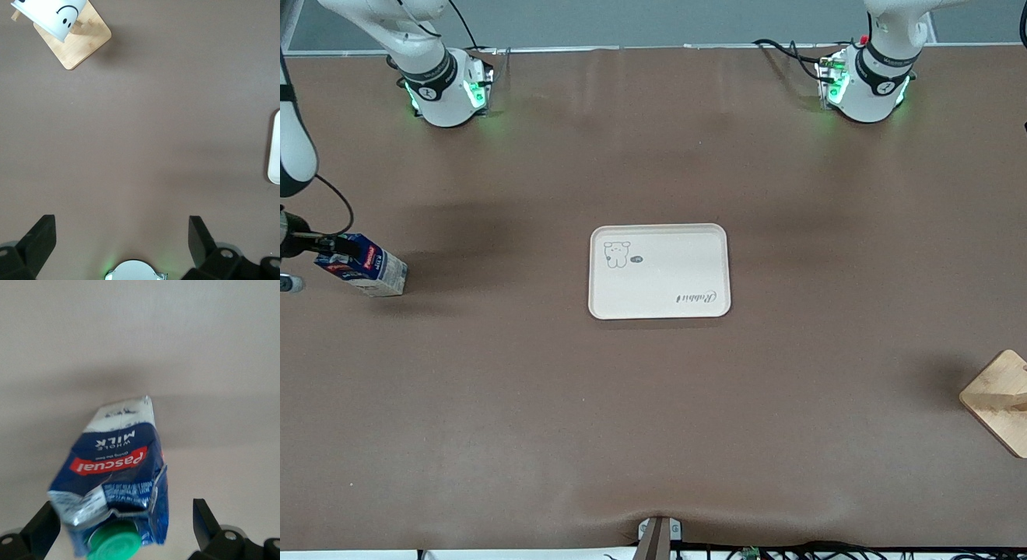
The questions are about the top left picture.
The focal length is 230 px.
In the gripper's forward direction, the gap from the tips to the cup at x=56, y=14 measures 9 in.
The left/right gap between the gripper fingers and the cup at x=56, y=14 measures 5 in left.
